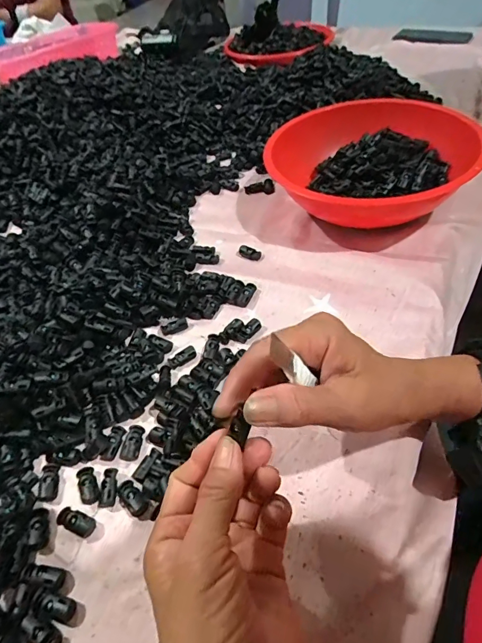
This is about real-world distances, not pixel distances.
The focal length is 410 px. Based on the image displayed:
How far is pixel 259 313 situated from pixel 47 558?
269 mm

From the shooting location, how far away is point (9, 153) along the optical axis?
639mm

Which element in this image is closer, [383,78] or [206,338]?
[206,338]

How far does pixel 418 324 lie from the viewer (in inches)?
15.28

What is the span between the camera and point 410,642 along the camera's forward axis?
9.75 inches

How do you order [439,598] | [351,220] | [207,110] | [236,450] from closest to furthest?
[236,450]
[439,598]
[351,220]
[207,110]

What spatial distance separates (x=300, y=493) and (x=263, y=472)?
93mm

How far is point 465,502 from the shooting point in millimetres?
316

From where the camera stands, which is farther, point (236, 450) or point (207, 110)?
point (207, 110)

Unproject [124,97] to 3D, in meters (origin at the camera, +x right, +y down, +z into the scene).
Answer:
(-0.183, -0.354, 0.666)

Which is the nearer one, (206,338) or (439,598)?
(439,598)

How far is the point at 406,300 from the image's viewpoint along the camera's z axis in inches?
16.06

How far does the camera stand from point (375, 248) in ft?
1.524

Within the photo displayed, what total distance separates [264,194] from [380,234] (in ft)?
0.569

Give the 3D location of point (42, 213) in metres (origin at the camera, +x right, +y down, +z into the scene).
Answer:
(-0.273, -0.150, 0.586)

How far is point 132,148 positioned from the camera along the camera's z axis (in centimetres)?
57.8

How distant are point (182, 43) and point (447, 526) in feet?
3.543

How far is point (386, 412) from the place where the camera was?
24.1 centimetres

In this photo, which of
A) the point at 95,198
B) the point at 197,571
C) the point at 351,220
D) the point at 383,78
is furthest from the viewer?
the point at 383,78

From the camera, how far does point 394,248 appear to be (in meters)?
0.455

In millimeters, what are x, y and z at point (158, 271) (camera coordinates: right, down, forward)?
(-92, -56, 472)

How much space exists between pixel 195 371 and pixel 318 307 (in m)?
0.141

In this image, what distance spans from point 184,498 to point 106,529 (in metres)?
0.109
